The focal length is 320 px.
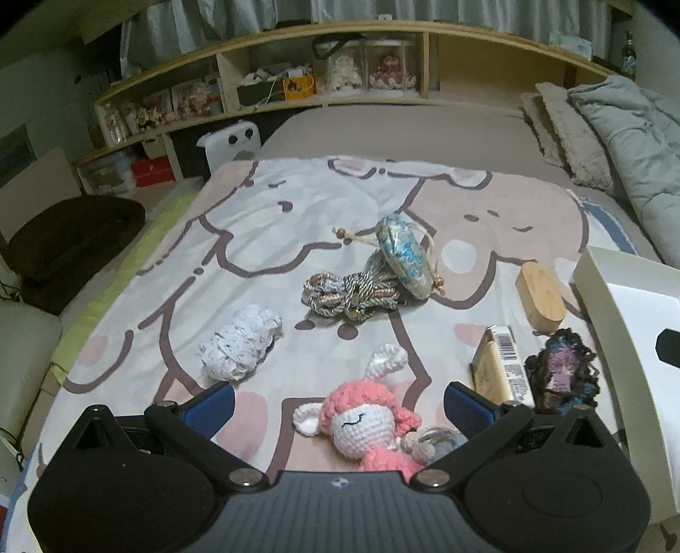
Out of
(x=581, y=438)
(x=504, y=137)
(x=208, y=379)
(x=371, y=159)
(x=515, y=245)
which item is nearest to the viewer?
(x=581, y=438)

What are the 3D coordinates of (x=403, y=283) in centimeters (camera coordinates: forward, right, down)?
(29.2, 6.0, -2.5)

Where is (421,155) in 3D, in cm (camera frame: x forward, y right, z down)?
(59.7, 17.4, -32.8)

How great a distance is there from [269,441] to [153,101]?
1.54m

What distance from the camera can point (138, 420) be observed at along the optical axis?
0.272 feet

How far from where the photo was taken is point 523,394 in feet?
0.64

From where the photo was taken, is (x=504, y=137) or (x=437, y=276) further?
(x=504, y=137)

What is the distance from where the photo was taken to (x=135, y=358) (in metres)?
0.27

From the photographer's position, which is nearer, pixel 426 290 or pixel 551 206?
pixel 426 290

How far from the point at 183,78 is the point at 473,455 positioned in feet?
5.05

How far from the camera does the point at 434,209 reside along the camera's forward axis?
0.44 m

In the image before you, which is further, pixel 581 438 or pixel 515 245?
pixel 515 245

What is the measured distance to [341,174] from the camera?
1.690ft

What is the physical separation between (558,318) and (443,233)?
0.614 feet

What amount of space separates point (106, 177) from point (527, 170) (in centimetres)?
176.9

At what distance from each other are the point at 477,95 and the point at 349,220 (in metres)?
1.06

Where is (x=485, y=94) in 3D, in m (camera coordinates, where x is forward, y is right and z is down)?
(0.953, 0.589, -0.868)

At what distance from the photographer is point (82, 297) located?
0.71 m

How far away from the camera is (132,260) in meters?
0.62

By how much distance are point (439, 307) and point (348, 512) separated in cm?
28.6

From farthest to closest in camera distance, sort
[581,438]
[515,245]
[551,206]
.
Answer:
[551,206] → [515,245] → [581,438]

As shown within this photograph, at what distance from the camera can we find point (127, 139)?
1.08 metres

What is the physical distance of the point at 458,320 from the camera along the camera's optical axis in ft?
0.99
